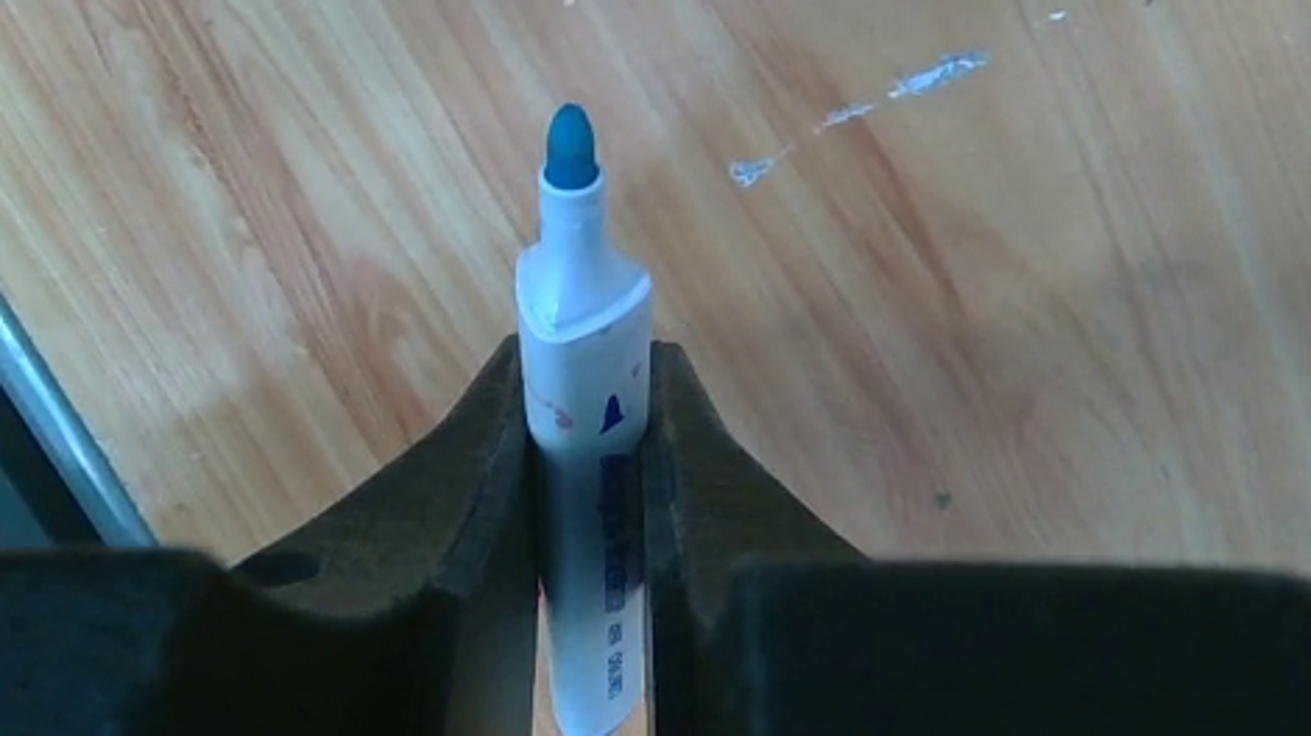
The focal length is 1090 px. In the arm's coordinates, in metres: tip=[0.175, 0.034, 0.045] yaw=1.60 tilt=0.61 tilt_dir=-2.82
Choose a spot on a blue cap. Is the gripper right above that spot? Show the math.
Blue cap: at (570, 171)
Spot straight below the gripper: (647, 283)
Offset right in the picture: about 0.011 m, ignoring height (the point only appears left of the landing spot because of the viewpoint)
Offset up in the picture: about 0.041 m
Picture right, in the arm's axes = (cos(yaw), sin(yaw)) = (cos(1.60), sin(1.60)) = (-0.029, 1.000)
Picture up, in the arm's axes = (-sin(yaw), cos(yaw)) = (-1.000, -0.029)
Move = offset right * picture right + offset up * picture up = 0.011 * (-0.029, 1.000) + 0.041 * (-1.000, -0.029) = (-0.041, 0.010) m
Goal = tip + move = (0.175, 0.034) + (-0.041, 0.010) = (0.134, 0.044) m
Length of the move = sqrt((-0.041)^2 + 0.010^2) = 0.042 m
Lined up (within 0.02 m)? 0.042 >= 0.02, so no
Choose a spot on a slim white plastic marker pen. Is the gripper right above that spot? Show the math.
Slim white plastic marker pen: at (581, 291)
Spot straight below the gripper: (647, 283)
Offset right in the picture: about 0.011 m, ignoring height (the point only appears left of the landing spot because of the viewpoint)
Offset up in the picture: about 0.030 m
Picture right, in the arm's axes = (cos(yaw), sin(yaw)) = (cos(1.60), sin(1.60)) = (-0.029, 1.000)
Picture up, in the arm's axes = (-sin(yaw), cos(yaw)) = (-1.000, -0.029)
Move = offset right * picture right + offset up * picture up = 0.011 * (-0.029, 1.000) + 0.030 * (-1.000, -0.029) = (-0.030, 0.010) m
Goal = tip + move = (0.175, 0.034) + (-0.030, 0.010) = (0.145, 0.044) m
Length of the move = sqrt((-0.030)^2 + 0.010^2) = 0.032 m
Lined up (within 0.02 m)? 0.032 >= 0.02, so no
